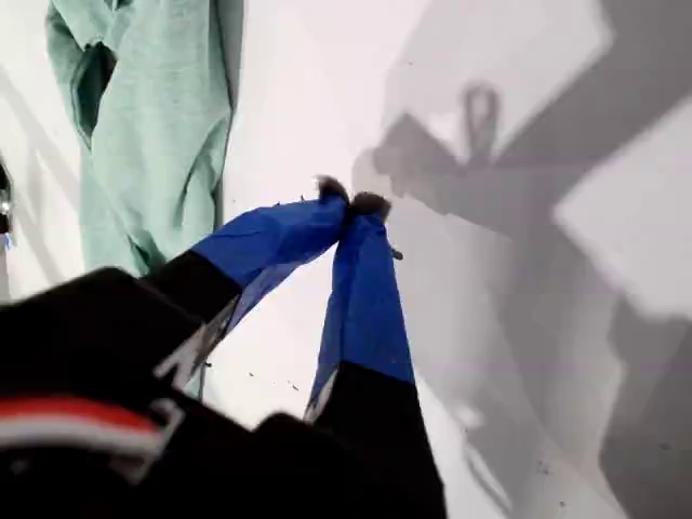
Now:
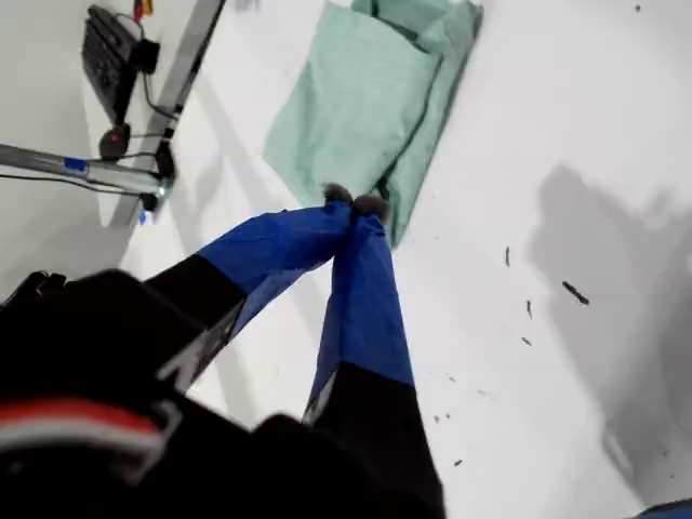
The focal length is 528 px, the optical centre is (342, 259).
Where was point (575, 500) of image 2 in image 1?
out of view
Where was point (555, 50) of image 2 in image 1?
out of view
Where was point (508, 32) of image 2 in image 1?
out of view
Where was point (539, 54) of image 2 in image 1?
out of view
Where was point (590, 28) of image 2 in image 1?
out of view
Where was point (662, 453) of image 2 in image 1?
[536, 468]
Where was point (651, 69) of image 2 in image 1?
out of view
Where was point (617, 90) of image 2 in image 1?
out of view
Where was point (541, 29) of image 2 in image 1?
out of view
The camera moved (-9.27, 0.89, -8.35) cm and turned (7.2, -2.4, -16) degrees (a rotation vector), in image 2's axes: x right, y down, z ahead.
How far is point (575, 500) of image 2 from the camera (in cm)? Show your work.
In image 1: out of view, so can't triangulate
Depth: about 24.3 cm
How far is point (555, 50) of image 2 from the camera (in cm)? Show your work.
In image 1: out of view, so can't triangulate
Depth: about 27.4 cm
